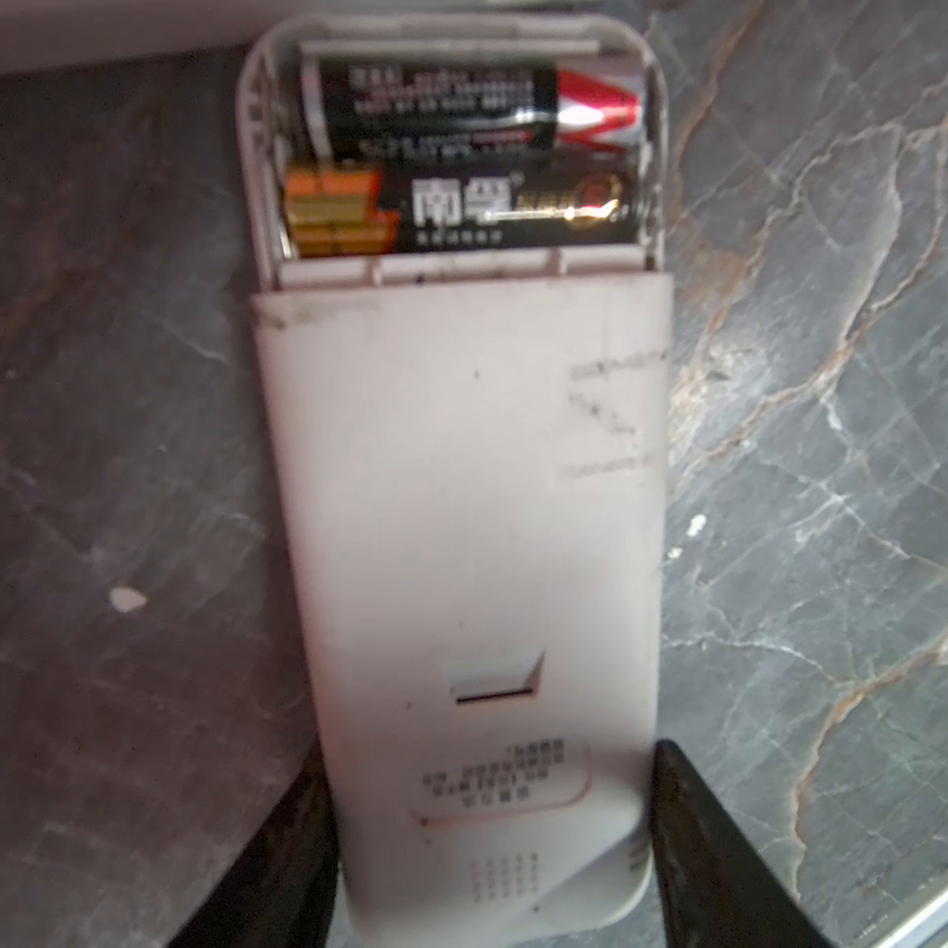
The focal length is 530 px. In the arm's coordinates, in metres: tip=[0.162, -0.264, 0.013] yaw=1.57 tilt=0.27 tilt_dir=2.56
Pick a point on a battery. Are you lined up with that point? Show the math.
Battery: pixel (385, 113)
Going straight down, the gripper lands at: (488, 779)
Gap right in the image ≈ -0.013 m
Gap up in the image ≈ 0.094 m
Image right, in the arm's axes = (cos(yaw), sin(yaw)) = (cos(1.57), sin(1.57)) = (0.001, 1.000)
Image up, in the arm's axes = (-sin(yaw), cos(yaw)) = (-1.000, 0.001)
Move = gap right · image right + gap up · image up = -0.013 · (0.001, 1.000) + 0.094 · (-1.000, 0.001) = (-0.094, -0.013) m
Goal = tip + move = (0.162, -0.264) + (-0.094, -0.013) = (0.068, -0.277) m
Distance to move = √((-0.094)² + (-0.013)²) = 0.095 m
Lined up (within 0.02 m)? 0.095 ≥ 0.02, so no
